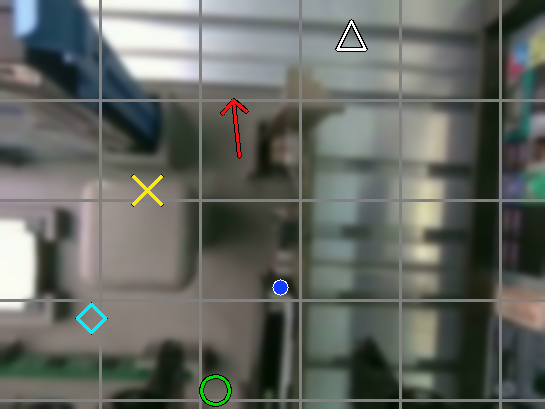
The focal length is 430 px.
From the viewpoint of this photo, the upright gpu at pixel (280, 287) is 18.1 centimeters away.
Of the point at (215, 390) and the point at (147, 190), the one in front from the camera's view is the point at (147, 190).
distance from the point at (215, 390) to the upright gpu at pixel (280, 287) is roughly 10.2 centimeters
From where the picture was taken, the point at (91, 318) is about 23.8 centimeters away.
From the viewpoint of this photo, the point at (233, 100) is 25.0 centimeters away.
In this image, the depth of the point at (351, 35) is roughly 26.1 centimeters.
